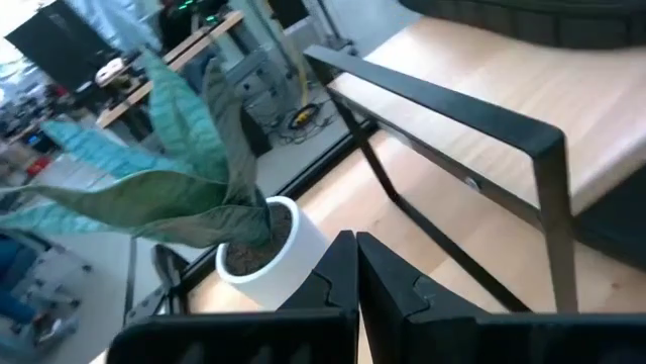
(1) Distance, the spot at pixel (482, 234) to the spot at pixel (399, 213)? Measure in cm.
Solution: approximately 8.8 centimetres
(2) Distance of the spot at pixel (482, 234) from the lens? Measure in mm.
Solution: approximately 284 millimetres
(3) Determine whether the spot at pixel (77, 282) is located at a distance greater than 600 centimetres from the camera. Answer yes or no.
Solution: no
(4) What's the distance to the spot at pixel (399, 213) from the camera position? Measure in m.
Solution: approximately 0.348 metres
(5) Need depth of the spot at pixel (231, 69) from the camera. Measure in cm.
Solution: approximately 242.6 centimetres
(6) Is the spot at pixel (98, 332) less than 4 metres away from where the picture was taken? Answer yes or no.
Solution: yes
